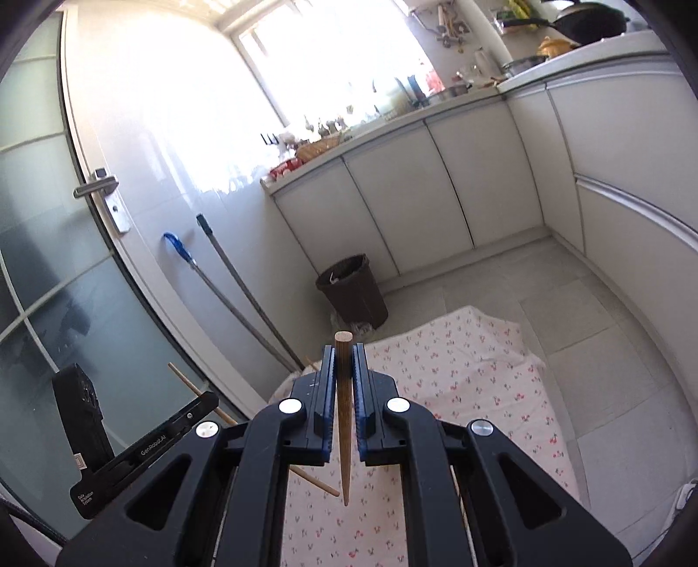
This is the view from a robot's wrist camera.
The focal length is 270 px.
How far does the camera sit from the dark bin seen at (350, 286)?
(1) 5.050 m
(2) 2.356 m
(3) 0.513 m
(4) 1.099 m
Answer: 4
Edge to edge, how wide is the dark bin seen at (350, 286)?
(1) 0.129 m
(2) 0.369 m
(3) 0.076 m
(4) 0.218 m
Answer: 4
